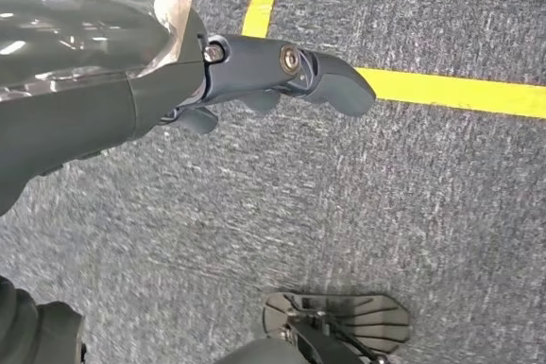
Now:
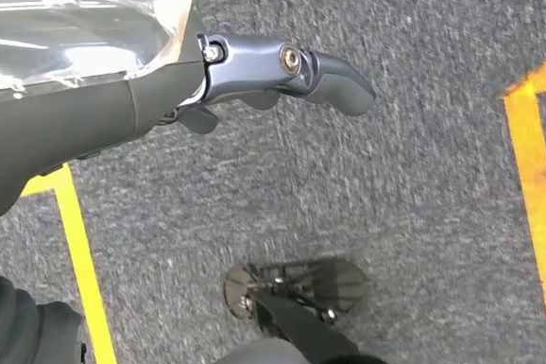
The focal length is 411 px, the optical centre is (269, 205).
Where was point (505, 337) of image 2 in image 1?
out of view
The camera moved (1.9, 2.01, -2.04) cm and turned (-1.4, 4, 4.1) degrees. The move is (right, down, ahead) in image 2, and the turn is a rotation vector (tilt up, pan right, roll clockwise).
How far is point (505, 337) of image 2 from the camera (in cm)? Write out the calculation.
In image 1: out of view, so can't triangulate
Estimated depth ≈ 50.6 cm
